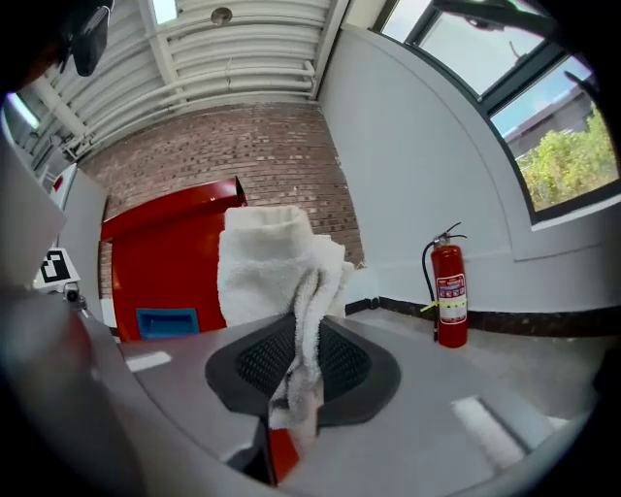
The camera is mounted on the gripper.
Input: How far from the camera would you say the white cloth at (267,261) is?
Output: about 0.10 m
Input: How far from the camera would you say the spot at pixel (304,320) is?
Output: about 0.10 m
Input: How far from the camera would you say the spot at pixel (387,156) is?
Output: about 0.84 m
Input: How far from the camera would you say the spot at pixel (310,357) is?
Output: about 0.09 m
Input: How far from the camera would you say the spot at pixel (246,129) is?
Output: about 1.29 m
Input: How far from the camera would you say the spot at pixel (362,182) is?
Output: about 1.17 m
